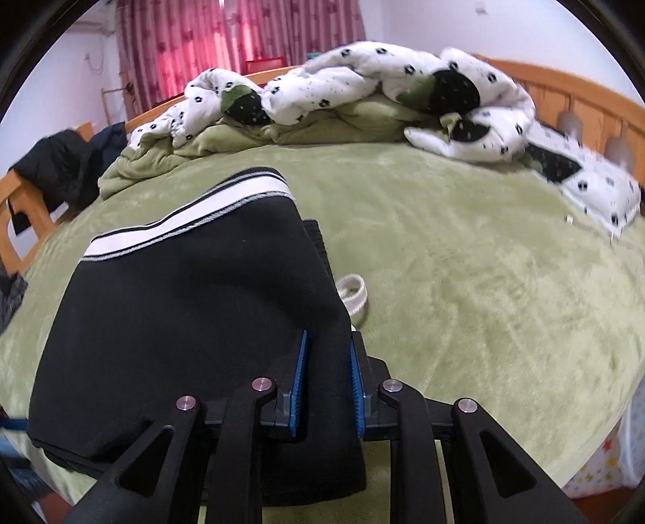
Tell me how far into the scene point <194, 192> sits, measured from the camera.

The camera is 42.9 centimeters from point <194, 192>.

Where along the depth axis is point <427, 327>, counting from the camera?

16.7 centimeters or so.

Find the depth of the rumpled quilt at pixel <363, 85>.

Approximately 45.0 centimeters.

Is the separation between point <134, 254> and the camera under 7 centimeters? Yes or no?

no

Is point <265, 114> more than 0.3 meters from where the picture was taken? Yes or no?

yes

